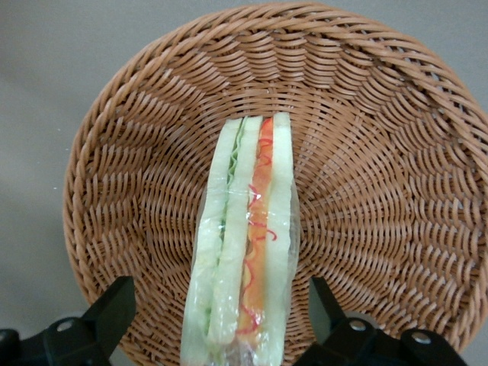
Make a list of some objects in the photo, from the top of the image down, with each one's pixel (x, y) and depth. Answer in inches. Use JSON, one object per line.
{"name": "brown wicker basket", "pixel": [390, 147], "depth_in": 8.4}
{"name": "wrapped sandwich", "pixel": [237, 310], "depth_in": 5.3}

